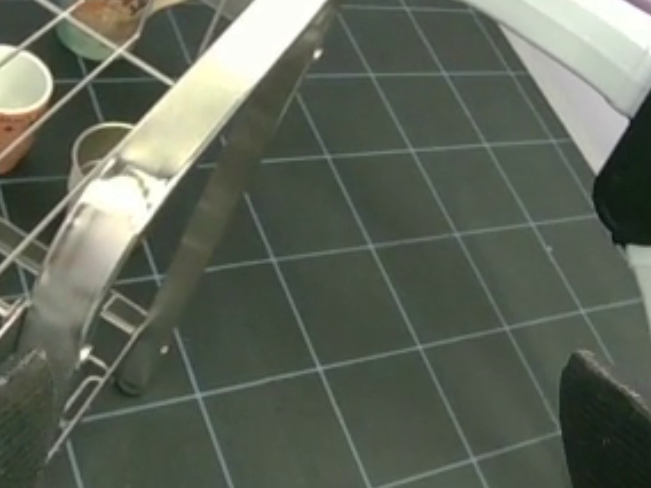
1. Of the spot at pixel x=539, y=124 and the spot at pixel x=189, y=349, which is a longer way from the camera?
spot at pixel x=539, y=124
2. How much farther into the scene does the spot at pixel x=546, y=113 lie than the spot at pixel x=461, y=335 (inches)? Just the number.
10
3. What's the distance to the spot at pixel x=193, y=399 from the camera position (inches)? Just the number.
27
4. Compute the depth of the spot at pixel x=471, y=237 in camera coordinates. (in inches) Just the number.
36
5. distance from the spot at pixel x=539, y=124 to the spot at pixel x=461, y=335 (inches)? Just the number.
14
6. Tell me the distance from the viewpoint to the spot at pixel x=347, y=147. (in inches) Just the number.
36
